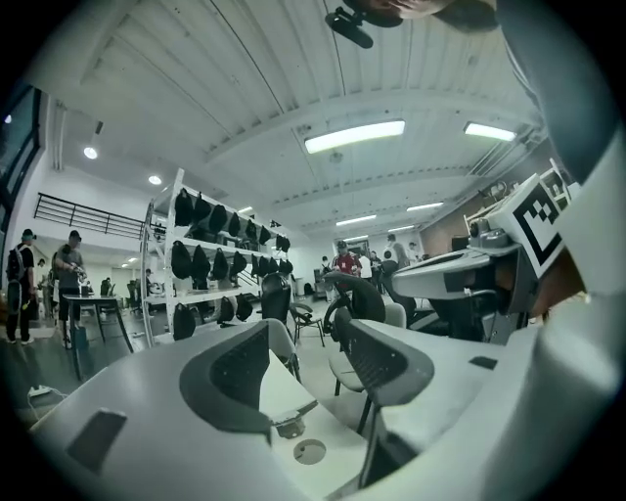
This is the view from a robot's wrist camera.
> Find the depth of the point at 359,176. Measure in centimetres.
282.7 cm
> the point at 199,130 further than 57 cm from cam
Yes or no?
yes
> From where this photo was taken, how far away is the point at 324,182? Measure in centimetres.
294.2 cm
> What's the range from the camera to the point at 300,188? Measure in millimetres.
3041 mm
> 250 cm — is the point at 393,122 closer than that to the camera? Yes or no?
yes
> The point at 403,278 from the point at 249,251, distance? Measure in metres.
1.661 m
